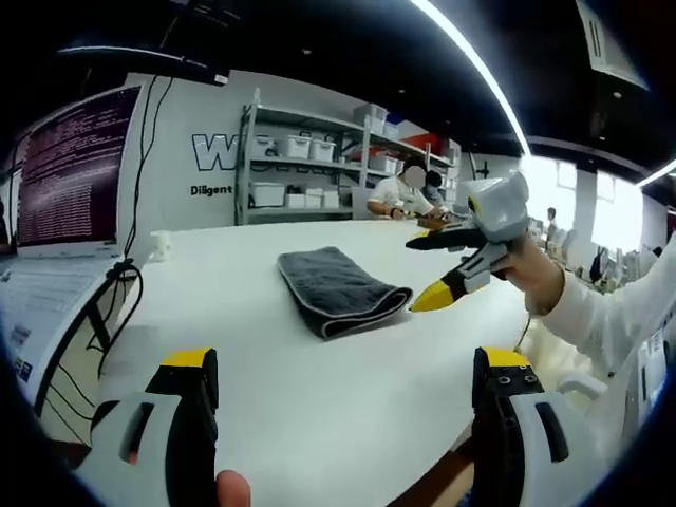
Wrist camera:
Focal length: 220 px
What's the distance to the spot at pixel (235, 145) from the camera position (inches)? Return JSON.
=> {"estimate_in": 90.3}
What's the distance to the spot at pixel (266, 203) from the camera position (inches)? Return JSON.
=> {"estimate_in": 95.4}
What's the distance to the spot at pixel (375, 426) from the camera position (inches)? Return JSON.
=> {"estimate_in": 6.7}
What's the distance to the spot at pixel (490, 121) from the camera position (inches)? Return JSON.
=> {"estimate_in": 131.7}
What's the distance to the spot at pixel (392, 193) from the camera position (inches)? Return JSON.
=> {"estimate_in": 72.6}
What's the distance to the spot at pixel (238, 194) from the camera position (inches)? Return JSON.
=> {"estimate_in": 96.1}
